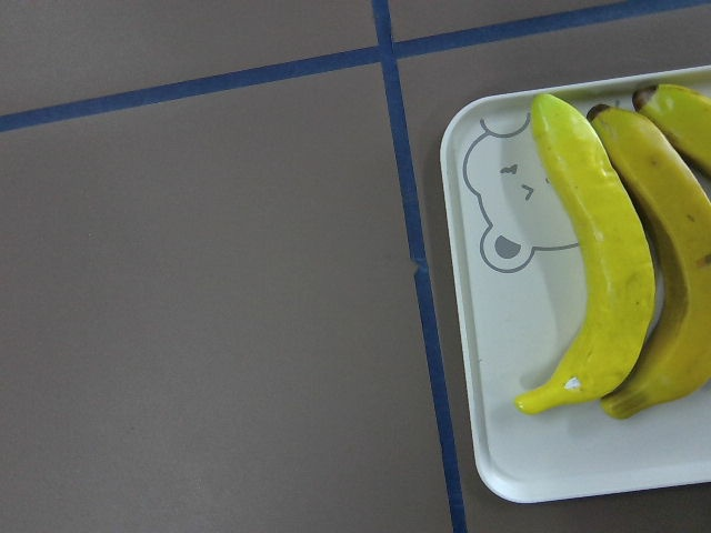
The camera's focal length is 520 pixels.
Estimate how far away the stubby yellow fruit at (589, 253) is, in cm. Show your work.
Physical size: about 16.1 cm
Edge pixels: (582, 400), (596, 137)
Apparent size = sqrt((596 - 582)^2 + (400 - 137)^2) = 263 px
Depth = focal length * physical size / apparent size = 520 * 16.1 / 263 = 31.8 cm
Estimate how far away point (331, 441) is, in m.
0.36
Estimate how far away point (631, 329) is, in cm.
31.4
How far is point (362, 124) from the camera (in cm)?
33.0
